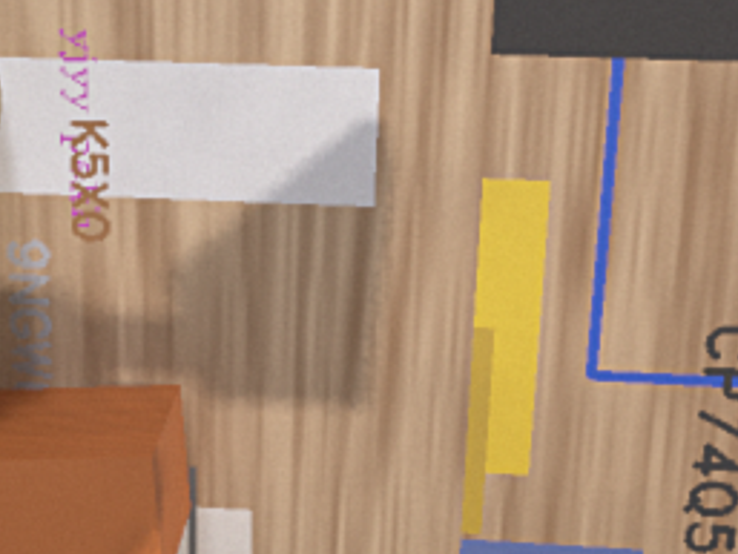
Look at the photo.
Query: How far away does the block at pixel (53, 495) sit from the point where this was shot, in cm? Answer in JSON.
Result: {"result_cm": 18.8}
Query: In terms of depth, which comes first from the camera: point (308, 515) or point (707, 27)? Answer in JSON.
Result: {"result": "point (707, 27)"}
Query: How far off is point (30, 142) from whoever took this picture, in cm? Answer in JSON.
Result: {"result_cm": 19.8}
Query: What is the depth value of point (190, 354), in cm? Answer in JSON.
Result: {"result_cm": 21.3}
